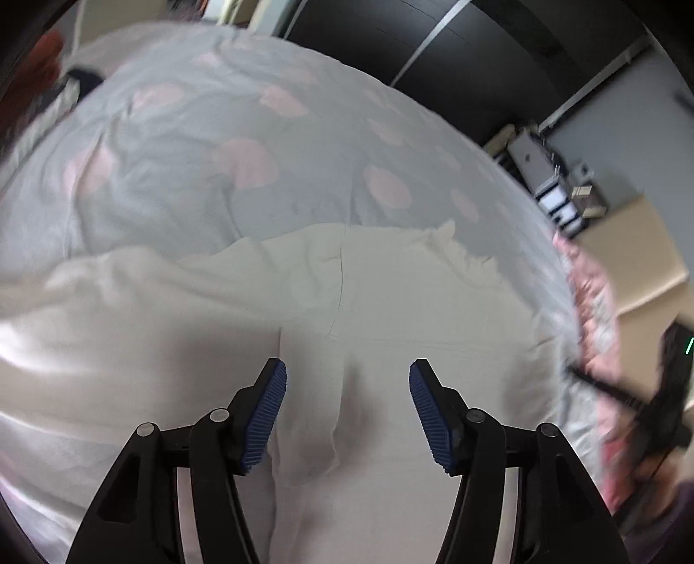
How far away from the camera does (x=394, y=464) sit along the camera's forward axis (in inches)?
6.57

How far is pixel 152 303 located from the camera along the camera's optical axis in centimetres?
13.2

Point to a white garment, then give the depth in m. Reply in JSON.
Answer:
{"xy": [391, 304], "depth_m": 0.208}

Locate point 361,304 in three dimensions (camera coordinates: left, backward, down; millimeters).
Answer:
(-11, -196, 7)

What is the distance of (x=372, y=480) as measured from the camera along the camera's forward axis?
15.6cm

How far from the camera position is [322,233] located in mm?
201

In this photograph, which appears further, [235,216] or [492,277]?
[492,277]

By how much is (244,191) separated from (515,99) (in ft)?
5.492

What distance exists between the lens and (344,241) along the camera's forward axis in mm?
208

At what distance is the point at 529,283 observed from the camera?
35.6cm

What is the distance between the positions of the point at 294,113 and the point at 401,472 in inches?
13.69

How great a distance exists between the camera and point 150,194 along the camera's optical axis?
0.146 m

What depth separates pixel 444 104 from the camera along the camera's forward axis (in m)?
1.214

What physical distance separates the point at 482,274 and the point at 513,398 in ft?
0.501

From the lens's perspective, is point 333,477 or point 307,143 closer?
point 333,477

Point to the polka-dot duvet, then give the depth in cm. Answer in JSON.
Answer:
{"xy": [217, 143], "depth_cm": 18.2}

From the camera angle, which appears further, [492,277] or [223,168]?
[492,277]

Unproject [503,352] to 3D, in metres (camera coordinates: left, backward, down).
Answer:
(-0.179, -0.264, 0.065)

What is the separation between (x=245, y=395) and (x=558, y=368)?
18.47 inches
